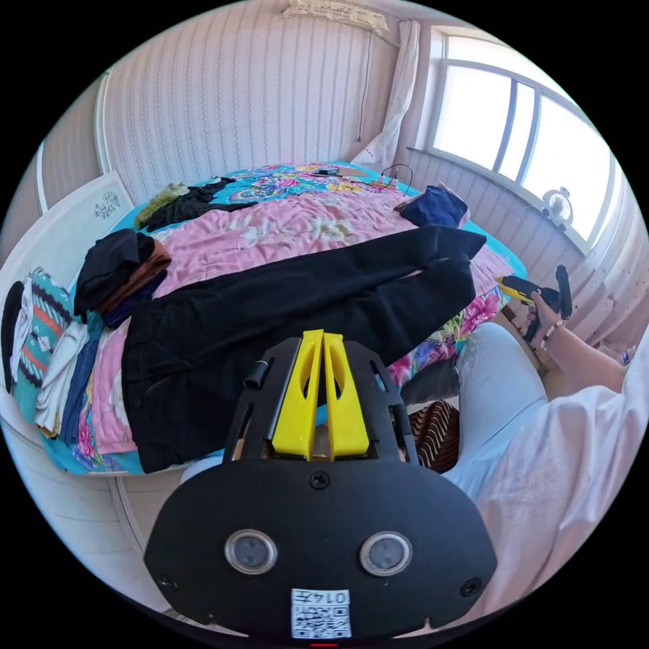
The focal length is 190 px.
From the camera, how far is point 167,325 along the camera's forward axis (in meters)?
0.312

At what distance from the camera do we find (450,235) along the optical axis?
468 mm

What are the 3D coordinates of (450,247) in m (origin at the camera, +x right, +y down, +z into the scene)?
(0.372, -0.256, 0.474)

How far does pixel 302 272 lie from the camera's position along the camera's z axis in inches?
16.21

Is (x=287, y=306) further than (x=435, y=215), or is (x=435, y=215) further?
(x=435, y=215)

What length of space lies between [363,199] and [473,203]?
47.07 inches

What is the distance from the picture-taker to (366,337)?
35.4cm

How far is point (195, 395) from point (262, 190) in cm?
109.3

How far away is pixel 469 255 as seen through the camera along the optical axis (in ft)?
1.629

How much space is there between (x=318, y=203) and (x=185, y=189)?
3.309ft

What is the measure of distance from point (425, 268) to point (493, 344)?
0.260 metres

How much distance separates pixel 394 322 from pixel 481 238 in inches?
20.05

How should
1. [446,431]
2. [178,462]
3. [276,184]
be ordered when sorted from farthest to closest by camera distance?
[276,184] > [446,431] > [178,462]

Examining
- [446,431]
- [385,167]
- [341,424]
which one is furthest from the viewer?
[385,167]

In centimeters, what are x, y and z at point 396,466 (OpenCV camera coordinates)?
(2.2, 4.2, 4.9)

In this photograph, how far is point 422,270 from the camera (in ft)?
1.508

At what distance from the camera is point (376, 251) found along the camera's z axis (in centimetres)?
46.1

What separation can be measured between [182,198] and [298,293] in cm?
112.8

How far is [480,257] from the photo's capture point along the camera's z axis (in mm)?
598

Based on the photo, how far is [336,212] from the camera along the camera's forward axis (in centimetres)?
66.5

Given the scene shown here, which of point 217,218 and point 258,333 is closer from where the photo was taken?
point 258,333

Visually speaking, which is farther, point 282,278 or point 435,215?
point 435,215

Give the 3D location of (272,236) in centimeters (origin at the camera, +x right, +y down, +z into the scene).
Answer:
(-17.4, -30.1, 55.0)
